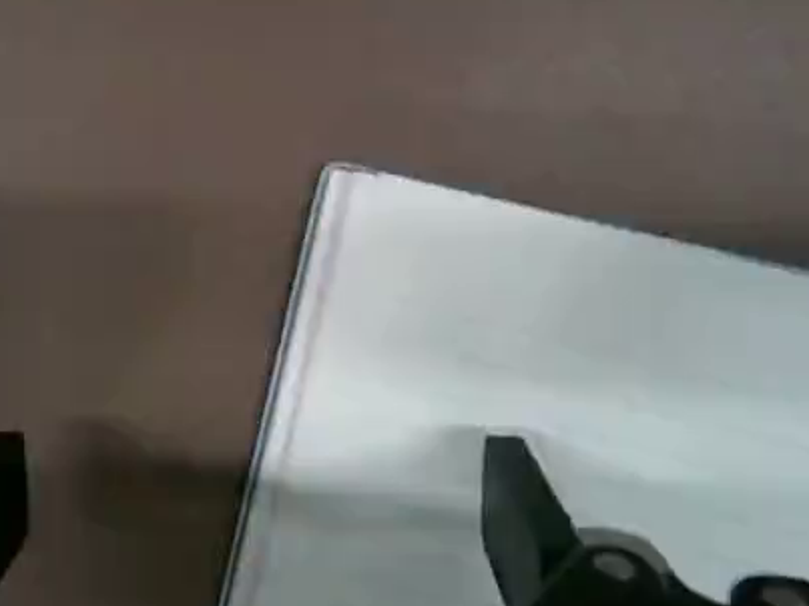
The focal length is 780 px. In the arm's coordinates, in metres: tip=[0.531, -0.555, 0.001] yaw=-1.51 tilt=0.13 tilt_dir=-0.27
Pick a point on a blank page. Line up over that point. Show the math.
Blank page: pixel (713, 404)
Spot straight below the gripper: (259, 442)
Gap right in the image ~ 0.089 m
Gap up in the image ~ 0.010 m
Image right, in the arm's axes = (cos(yaw), sin(yaw)) = (cos(-1.51), sin(-1.51)) = (0.061, -0.998)
Image up, in the arm's axes = (-sin(yaw), cos(yaw)) = (0.998, 0.061)
Move = gap right * image right + gap up * image up = 0.089 * (0.061, -0.998) + 0.010 * (0.998, 0.061) = (0.015, -0.088) m
Goal = tip + move = (0.531, -0.555) + (0.015, -0.088) = (0.546, -0.643) m
Distance to move = sqrt(0.015**2 + (-0.088)**2) = 0.089 m
Lined up before the move (within 0.02 m)? 0.089 >= 0.02, so no
